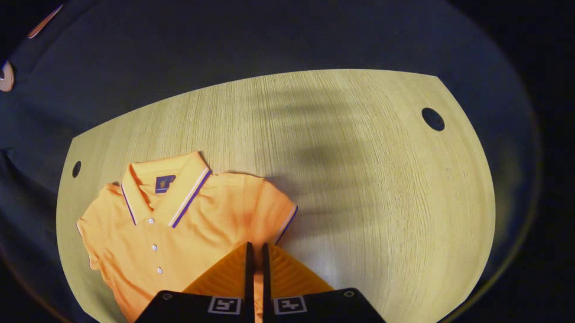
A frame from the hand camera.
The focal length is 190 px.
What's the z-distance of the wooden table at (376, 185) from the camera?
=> 23.1 centimeters
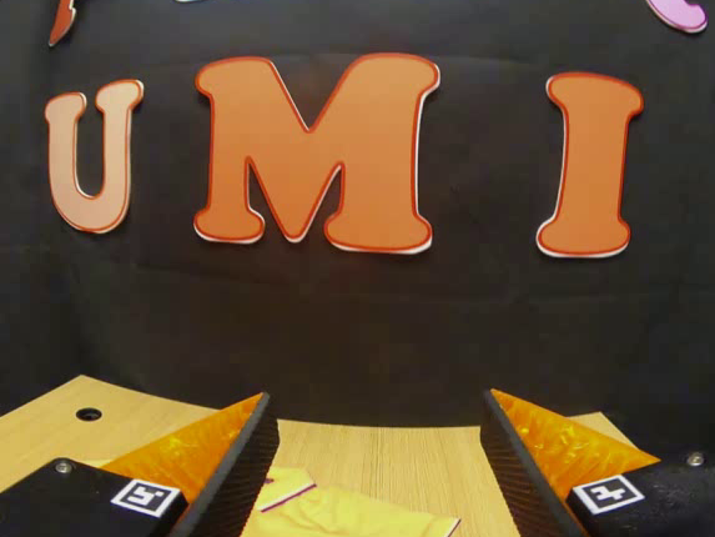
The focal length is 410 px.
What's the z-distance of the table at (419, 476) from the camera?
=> 52.0 centimeters
